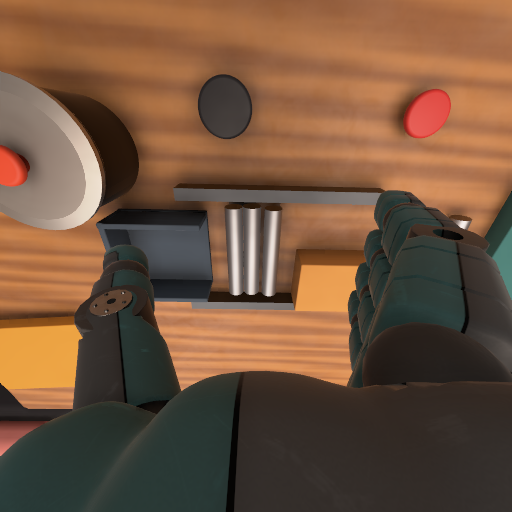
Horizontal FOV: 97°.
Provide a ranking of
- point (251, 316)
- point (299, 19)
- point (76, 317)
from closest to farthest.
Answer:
point (76, 317) < point (299, 19) < point (251, 316)

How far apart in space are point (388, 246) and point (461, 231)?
29 millimetres

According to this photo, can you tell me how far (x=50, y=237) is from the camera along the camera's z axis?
35.4 cm

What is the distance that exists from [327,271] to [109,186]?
29.4 cm

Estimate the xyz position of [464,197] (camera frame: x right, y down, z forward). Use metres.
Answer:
(0.302, -0.085, 0.325)

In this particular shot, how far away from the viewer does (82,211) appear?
230 mm

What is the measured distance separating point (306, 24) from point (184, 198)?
0.229m

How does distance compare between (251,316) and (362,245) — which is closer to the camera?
(362,245)

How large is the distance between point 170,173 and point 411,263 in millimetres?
311

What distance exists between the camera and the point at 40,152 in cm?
20.0

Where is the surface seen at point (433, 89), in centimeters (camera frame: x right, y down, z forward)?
(19.2, -18.1, 24.3)

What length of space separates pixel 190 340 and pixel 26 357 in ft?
1.064

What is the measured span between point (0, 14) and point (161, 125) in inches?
6.82

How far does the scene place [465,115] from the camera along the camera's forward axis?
274mm

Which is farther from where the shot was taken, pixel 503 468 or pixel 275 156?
pixel 275 156

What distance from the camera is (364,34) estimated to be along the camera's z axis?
0.237 meters

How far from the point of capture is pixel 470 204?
1.083 feet

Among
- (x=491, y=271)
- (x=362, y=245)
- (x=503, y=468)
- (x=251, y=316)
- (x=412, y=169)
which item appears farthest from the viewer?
(x=251, y=316)

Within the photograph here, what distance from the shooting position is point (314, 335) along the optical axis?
0.469m

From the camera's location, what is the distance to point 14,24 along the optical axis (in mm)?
232

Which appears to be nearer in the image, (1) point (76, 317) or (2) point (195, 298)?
(1) point (76, 317)

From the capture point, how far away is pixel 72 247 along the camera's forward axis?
363 millimetres

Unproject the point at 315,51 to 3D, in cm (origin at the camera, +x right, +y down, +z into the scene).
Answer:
(6.5, -22.2, 24.4)
